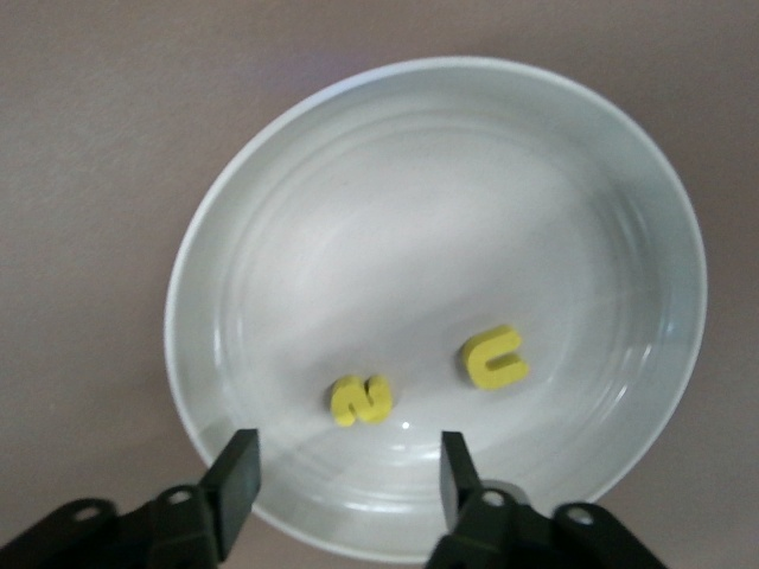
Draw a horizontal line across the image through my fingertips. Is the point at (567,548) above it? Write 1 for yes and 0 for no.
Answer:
0
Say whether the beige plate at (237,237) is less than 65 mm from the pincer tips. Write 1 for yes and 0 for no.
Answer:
0
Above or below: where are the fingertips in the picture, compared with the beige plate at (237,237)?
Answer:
below
